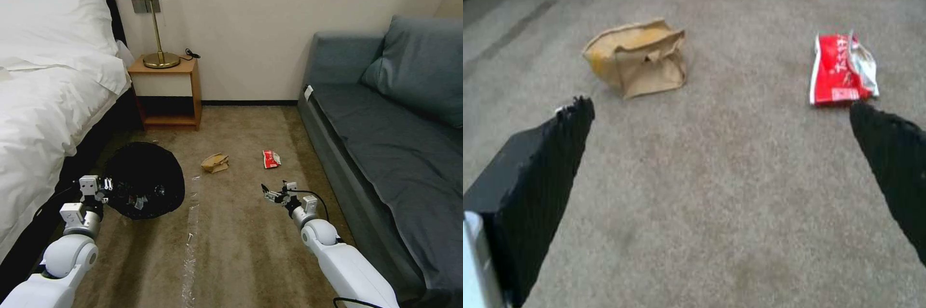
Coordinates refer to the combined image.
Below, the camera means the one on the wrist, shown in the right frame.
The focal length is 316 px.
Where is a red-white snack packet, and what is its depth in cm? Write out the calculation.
Location: (840, 69)
Endpoints: (812, 70), (876, 67)
Apparent size = √((876 − 812)² + (70 − 67)²) = 64 px
Real size ≈ 10.3 cm
Distance from the camera = focal length × real size / apparent size = 316 × 10.3 / 64 = 50.9 cm
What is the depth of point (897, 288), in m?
0.321
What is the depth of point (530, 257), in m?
0.082
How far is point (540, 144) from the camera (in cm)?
9.1
